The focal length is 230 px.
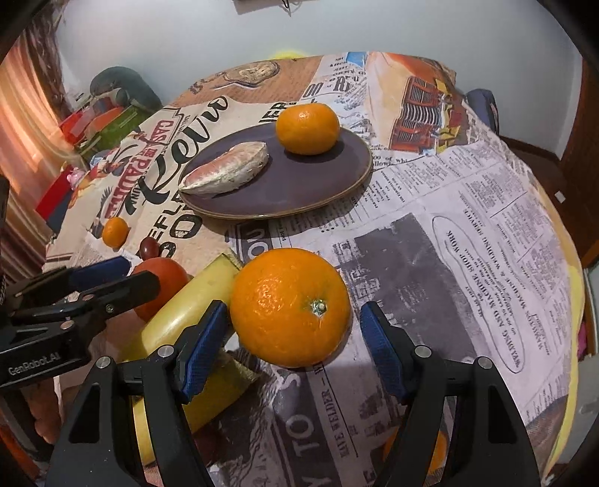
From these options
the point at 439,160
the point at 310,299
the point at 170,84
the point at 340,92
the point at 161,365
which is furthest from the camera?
the point at 170,84

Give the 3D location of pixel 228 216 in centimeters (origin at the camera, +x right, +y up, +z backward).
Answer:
(-4.7, 2.3, -16.3)

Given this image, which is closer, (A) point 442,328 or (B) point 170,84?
(A) point 442,328

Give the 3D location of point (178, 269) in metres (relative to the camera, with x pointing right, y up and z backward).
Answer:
(-0.080, -0.015, -0.147)

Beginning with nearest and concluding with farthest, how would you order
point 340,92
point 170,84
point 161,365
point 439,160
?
1. point 161,365
2. point 439,160
3. point 340,92
4. point 170,84

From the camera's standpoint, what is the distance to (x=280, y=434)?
0.10 metres

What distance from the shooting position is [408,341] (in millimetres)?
76

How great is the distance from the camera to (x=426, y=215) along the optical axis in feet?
0.52

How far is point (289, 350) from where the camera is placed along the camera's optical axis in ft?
0.31

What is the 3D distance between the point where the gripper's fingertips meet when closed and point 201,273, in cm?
6.1

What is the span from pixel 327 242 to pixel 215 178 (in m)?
0.11

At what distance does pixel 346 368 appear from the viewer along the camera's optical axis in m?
0.12

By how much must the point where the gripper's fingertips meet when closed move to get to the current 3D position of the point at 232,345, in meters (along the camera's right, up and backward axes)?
(-0.038, -0.024, -0.001)

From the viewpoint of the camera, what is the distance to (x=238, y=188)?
20.8 cm

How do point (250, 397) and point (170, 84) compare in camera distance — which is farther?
point (170, 84)

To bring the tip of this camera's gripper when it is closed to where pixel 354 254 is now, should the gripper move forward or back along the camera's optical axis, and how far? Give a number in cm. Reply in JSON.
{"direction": "forward", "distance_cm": 2.7}

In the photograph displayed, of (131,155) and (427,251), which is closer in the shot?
(427,251)

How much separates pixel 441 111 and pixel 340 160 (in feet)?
0.67

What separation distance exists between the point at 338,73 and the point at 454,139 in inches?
10.62

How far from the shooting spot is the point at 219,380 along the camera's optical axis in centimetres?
9.4

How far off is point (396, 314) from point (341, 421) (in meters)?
0.07

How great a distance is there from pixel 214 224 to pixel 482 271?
0.22 meters

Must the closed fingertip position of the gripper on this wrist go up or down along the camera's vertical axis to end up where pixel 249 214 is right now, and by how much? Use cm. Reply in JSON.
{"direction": "up", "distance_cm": 6.0}

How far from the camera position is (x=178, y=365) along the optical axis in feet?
0.21

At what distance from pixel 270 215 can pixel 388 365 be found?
0.390ft

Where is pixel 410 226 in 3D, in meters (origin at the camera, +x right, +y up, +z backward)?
(0.089, 0.016, -0.158)

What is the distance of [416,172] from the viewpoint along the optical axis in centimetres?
18.6
